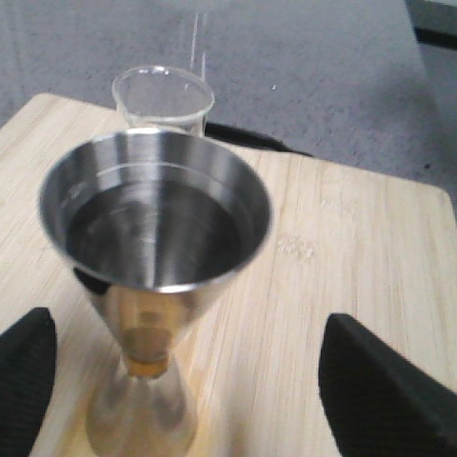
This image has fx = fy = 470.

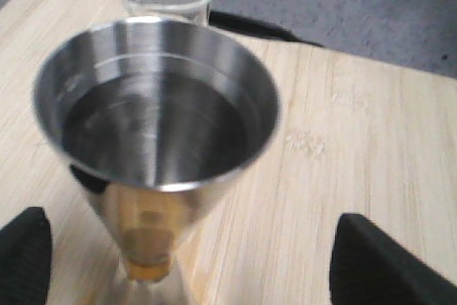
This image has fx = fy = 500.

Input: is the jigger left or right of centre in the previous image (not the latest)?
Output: left
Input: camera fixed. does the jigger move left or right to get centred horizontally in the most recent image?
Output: right
